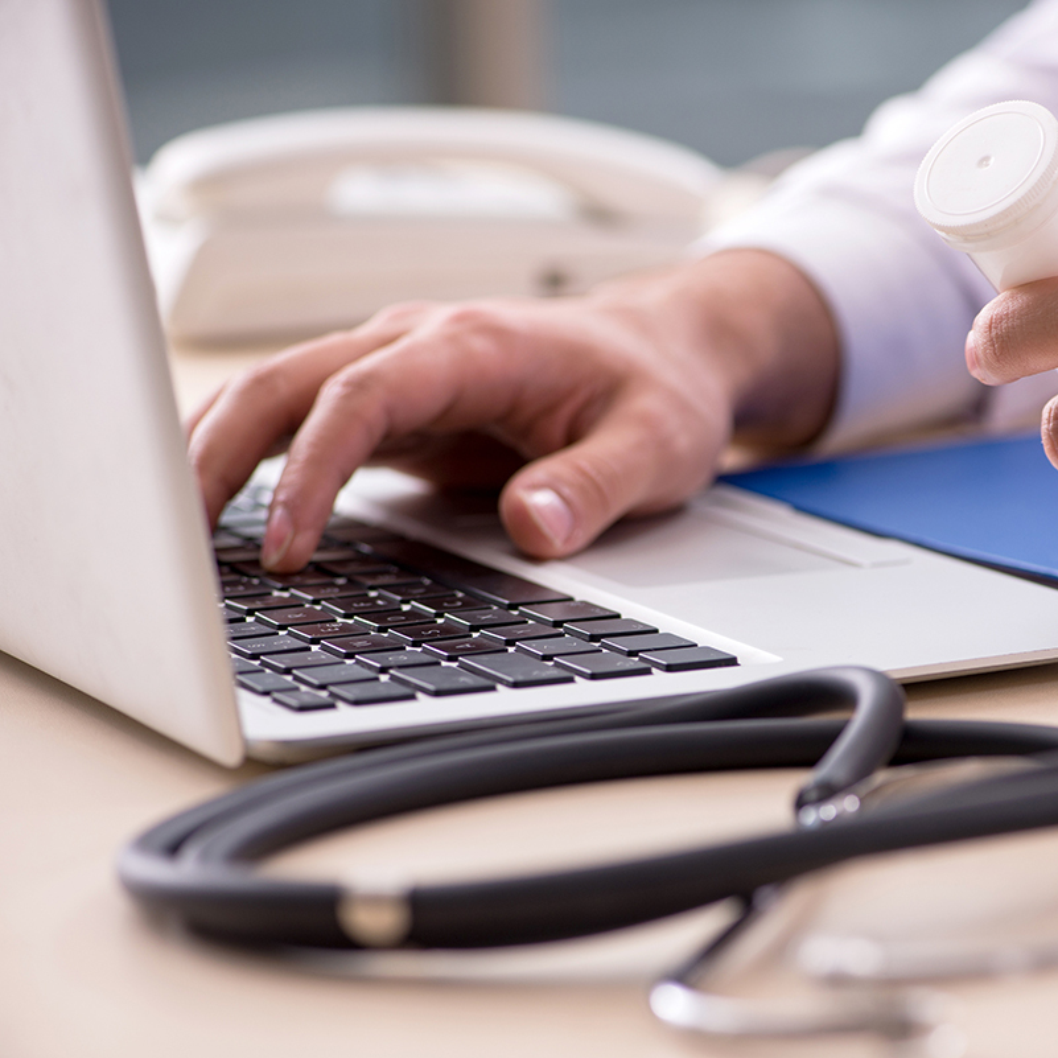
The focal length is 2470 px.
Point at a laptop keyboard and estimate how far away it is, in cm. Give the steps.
Location: (414, 625)
Endpoints: (223, 601), (732, 662)
Size in pixels = √((732 - 223)² + (662 - 601)²) = 513 px
Physical size ≈ 13.3 cm
Distance = focal length × physical size / size in pixels = 2470 × 13.3 / 513 = 64.0 cm
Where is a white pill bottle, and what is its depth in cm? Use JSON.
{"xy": [1024, 213], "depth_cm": 58.4}
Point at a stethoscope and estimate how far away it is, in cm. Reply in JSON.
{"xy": [840, 814], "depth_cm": 49.8}
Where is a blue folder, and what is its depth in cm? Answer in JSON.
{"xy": [960, 507], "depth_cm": 79.9}
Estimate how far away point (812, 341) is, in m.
0.95
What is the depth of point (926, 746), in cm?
54.7
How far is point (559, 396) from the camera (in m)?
0.82
